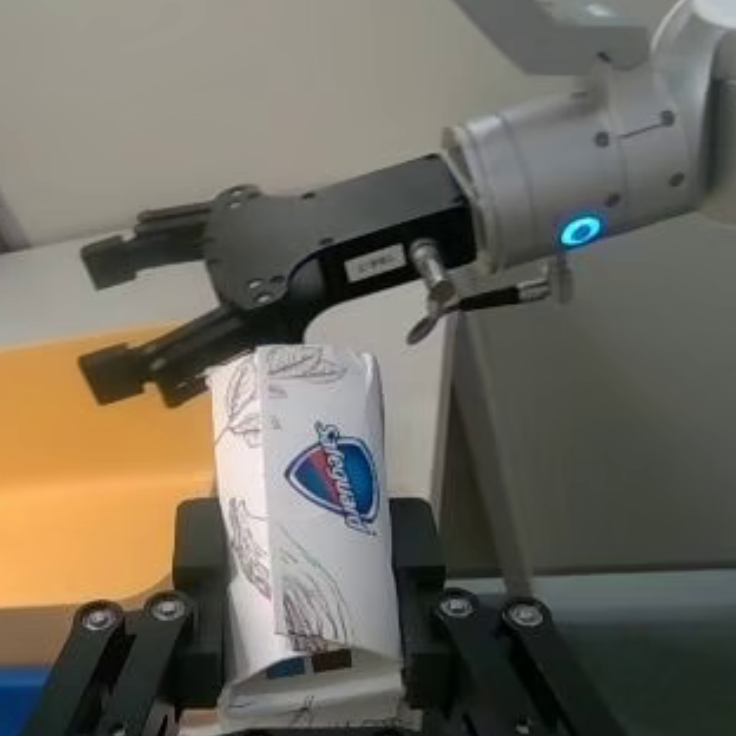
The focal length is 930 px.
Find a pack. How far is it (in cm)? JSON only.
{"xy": [303, 524], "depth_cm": 15.4}
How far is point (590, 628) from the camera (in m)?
1.257
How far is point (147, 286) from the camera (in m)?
0.878
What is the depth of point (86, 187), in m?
0.952
